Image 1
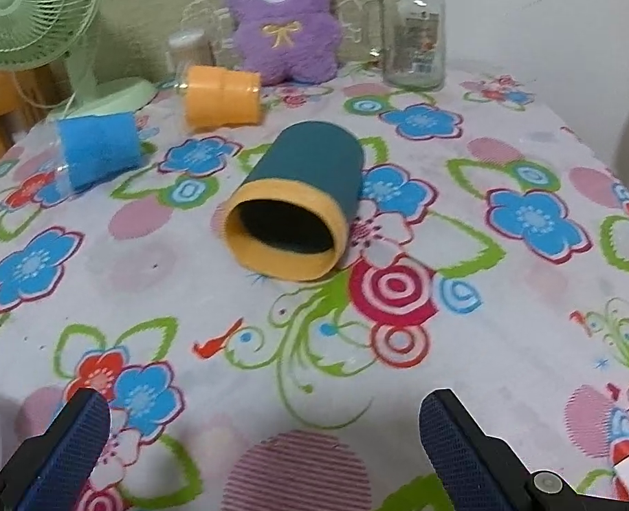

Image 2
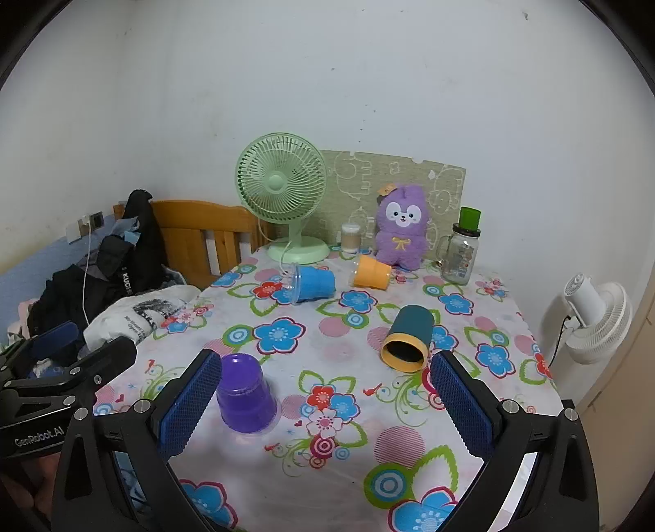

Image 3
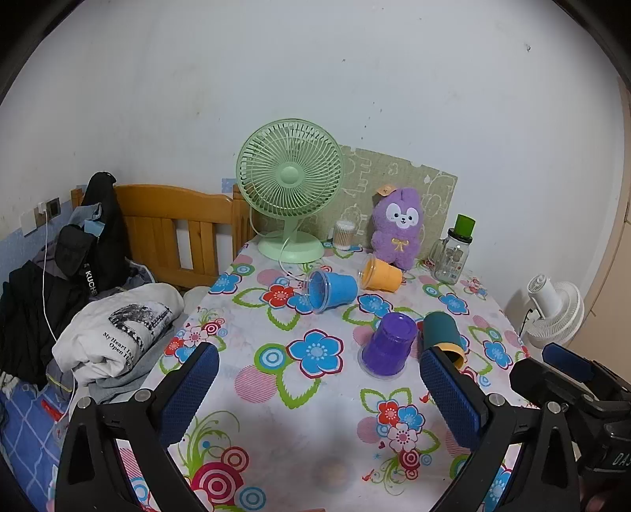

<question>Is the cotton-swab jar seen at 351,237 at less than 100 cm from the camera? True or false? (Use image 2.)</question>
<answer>True.</answer>
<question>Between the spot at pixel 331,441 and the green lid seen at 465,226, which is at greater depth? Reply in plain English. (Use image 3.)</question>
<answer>The green lid seen at 465,226 is more distant.</answer>
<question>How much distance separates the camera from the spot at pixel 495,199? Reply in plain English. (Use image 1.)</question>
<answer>Roughly 29.0 cm from the viewpoint.</answer>
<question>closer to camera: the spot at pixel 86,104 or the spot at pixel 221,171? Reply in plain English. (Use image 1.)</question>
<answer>The spot at pixel 221,171, by the look of it.</answer>
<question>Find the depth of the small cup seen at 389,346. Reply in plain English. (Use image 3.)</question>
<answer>That's 29.7 cm.</answer>
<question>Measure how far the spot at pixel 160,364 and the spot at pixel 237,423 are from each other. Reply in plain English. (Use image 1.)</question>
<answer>Close to 5.4 cm.</answer>
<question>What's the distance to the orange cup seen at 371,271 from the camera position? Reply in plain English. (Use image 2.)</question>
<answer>It's about 51.3 cm away.</answer>
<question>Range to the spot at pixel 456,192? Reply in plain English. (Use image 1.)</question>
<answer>I'd estimate 29.9 cm.</answer>
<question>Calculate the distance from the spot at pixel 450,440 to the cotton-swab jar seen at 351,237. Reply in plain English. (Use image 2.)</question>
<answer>Around 57.5 cm.</answer>
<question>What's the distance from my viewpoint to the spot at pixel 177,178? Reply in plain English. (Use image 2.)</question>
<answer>Looks like 81.7 cm.</answer>
